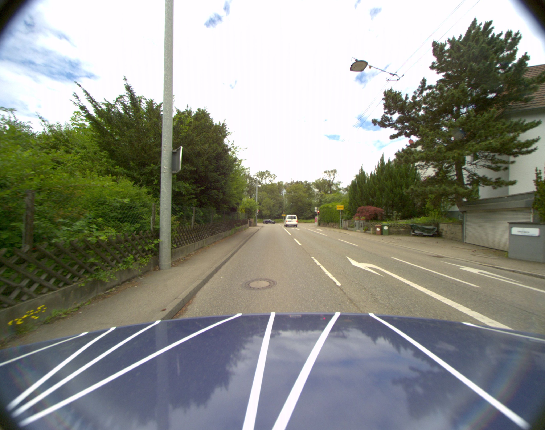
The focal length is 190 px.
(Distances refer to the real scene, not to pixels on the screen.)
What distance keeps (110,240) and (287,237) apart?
12.4 meters

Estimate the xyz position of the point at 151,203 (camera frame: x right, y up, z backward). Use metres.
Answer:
(-3.86, 0.43, -6.03)

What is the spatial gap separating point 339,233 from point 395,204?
7.38 metres

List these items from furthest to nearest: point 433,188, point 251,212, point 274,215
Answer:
point 274,215
point 251,212
point 433,188

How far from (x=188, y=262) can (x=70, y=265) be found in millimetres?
3595

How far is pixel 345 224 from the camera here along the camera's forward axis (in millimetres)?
24618

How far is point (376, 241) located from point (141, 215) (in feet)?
46.4

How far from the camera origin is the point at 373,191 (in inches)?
876

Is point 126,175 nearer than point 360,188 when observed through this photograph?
Yes

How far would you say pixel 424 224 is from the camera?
627 inches

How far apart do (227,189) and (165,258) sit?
673cm

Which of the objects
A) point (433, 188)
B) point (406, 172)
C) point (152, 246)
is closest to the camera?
point (152, 246)

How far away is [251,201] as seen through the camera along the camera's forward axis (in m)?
32.9

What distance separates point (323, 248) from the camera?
9871mm

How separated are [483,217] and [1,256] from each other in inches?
660

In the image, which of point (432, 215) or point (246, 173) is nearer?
point (246, 173)

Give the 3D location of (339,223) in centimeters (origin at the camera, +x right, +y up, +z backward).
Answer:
(928, -88, -2683)

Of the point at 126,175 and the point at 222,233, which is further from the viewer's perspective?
the point at 222,233

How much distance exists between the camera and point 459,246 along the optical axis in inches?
437

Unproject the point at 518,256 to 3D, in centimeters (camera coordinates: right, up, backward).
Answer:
(905, -147, -706)

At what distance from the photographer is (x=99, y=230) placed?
14.5ft

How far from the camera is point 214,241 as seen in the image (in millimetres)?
9854

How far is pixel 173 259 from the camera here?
5805 millimetres
